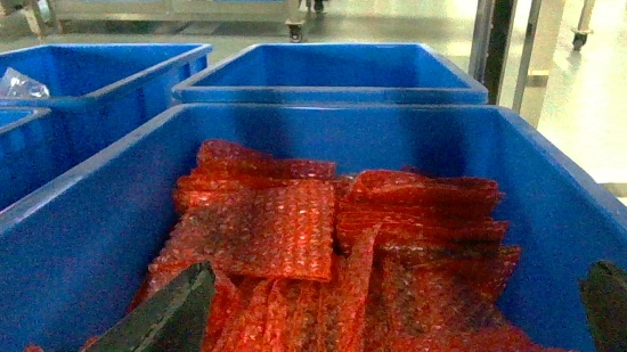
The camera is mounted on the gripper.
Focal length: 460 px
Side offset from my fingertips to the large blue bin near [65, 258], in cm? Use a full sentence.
For the fingers to line up with the large blue bin near [65, 258], the hand should shift 18.5 cm left.

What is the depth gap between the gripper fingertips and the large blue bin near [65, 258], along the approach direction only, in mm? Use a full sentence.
The remaining forward travel before the fingers are even with the large blue bin near [65, 258] is 133 mm.

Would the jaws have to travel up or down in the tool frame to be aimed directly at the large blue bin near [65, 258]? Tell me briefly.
Move down.

